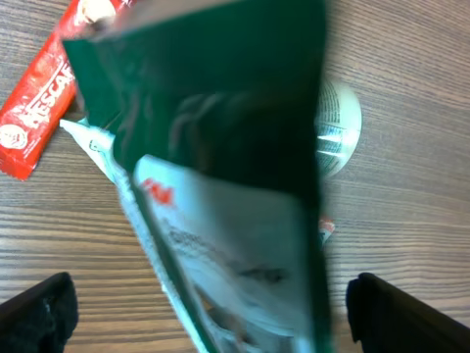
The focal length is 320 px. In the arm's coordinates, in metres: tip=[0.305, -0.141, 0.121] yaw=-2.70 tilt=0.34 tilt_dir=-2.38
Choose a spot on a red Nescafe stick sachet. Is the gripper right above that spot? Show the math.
Red Nescafe stick sachet: at (10, 145)
Going straight down, the gripper lands at: (150, 160)
Error right in the picture ≈ -0.078 m
Error up in the picture ≈ 0.019 m
Picture right, in the arm's axes = (cos(yaw), sin(yaw)) = (cos(-2.70), sin(-2.70)) = (-0.904, -0.427)
Picture up, in the arm's axes = (-sin(yaw), cos(yaw)) = (0.427, -0.904)
Move = error right × picture right + error up × picture up = -0.078 × (-0.904, -0.427) + 0.019 × (0.427, -0.904) = (0.079, 0.016) m
New position = tip + move = (0.305, -0.141) + (0.079, 0.016) = (0.384, -0.125) m
Length of the move = √(0.079² + 0.016²) = 0.081 m
Lined up (within 0.02 m)? 0.081 ≥ 0.02, so no
